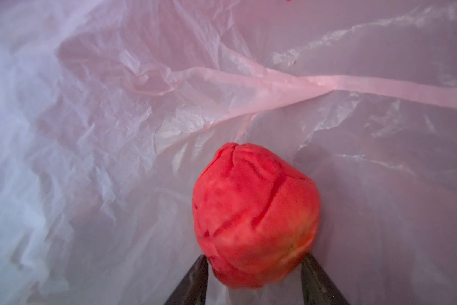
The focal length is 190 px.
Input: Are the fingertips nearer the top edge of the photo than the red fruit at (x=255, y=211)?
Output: No
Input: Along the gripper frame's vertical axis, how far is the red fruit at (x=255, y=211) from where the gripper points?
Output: Up: 0.030 meters
